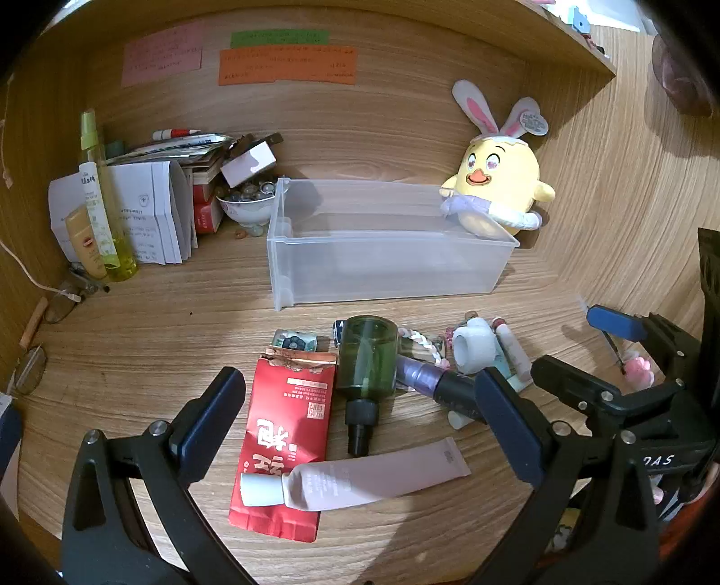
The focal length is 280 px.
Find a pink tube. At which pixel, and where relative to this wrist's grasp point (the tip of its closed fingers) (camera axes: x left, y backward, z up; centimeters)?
(360, 482), offset (0.0, -0.7, -8.0)

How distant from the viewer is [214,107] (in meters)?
0.309

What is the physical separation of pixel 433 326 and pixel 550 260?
0.301 meters

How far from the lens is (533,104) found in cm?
33.5

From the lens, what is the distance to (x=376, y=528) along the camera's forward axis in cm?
12.2

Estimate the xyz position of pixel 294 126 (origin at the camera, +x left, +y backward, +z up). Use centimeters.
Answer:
(10.1, -36.8, 25.6)

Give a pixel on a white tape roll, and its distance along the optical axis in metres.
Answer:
[470,351], 0.203 metres

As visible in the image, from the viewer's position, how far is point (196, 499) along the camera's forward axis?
0.116m

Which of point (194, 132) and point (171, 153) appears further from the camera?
point (194, 132)

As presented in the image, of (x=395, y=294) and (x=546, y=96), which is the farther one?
(x=546, y=96)

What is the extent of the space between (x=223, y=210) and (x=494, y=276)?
371 millimetres

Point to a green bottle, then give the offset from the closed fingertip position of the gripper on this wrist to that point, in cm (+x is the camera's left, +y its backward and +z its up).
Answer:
[367, 360], offset (-0.5, -4.9, -1.1)

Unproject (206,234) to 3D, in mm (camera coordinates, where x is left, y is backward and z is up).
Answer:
(226, -358, 84)

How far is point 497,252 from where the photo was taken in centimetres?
27.2

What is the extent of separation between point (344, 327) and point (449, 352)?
0.352 ft

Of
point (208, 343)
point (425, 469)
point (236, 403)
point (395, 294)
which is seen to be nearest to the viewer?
point (236, 403)

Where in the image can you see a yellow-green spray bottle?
(105, 198)

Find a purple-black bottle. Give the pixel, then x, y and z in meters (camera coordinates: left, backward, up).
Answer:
[436, 383], at (-0.053, -0.178, -0.063)

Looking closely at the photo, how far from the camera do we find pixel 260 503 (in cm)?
11.6

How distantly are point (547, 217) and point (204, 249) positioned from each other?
54.3 cm

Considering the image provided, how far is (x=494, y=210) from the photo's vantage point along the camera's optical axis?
34.8 cm

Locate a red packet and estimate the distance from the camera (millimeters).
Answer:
(283, 445), 153 millimeters

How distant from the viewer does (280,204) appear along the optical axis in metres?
0.279
